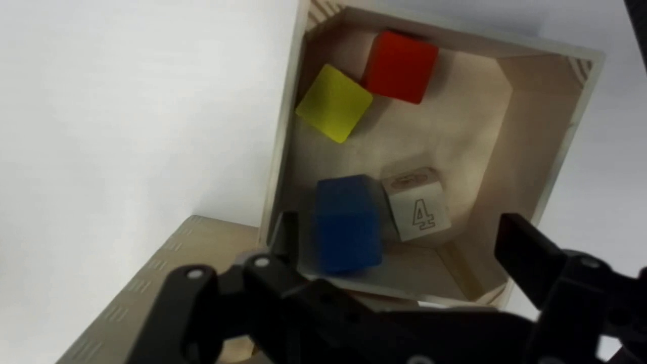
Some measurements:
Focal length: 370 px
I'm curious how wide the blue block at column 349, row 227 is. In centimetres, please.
3.5 cm

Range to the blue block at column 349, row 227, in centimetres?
18.2 cm

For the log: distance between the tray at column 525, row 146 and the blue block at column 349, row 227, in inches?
4.1 in

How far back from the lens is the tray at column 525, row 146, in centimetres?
19.6 cm

